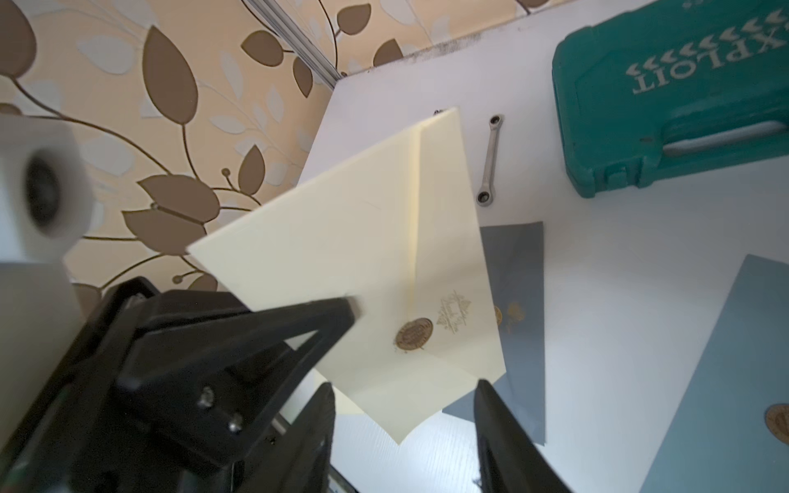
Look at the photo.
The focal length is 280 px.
- how far forward must the claw go to be level with the gold seal
In centimetres, please. Leave out the unit.
= 7.2
- How far apart sideways are the gripper tips and the gold seal, and in what direction, in centimetres? Leave out the unit. Positive means left.
= -0.7
